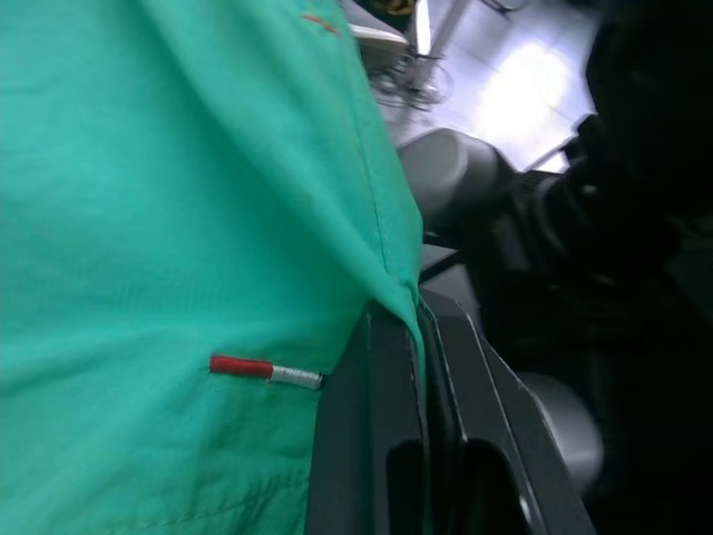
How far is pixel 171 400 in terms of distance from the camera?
8.4 centimetres

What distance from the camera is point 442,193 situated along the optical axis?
1.141 feet

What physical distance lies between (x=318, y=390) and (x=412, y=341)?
0.090 ft

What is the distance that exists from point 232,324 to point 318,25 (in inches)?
3.09

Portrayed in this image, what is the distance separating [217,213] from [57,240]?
0.035m

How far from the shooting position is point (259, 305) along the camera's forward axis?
0.321ft

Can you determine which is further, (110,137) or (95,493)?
(110,137)

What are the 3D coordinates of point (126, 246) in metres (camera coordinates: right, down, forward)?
(-0.050, -0.005, 0.098)

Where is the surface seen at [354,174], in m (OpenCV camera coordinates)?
(0.000, -0.019, 0.090)

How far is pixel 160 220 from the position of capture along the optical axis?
0.332 feet

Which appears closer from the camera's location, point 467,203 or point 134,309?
point 134,309

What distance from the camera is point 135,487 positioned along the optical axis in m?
0.076

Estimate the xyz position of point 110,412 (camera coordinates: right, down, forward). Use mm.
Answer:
(-45, 27, 82)

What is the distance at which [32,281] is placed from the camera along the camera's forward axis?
0.093 meters

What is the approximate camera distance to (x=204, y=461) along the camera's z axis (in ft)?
0.264

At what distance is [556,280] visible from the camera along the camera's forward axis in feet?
0.967

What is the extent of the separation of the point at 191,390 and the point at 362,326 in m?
0.037

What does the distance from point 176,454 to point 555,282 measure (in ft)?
0.905

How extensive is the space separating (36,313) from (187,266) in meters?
0.031

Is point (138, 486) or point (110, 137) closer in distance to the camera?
point (138, 486)

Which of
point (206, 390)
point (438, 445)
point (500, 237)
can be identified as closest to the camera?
point (438, 445)

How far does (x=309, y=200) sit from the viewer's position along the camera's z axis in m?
0.088

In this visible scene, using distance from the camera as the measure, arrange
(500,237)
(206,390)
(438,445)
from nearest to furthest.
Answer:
(438,445) → (206,390) → (500,237)
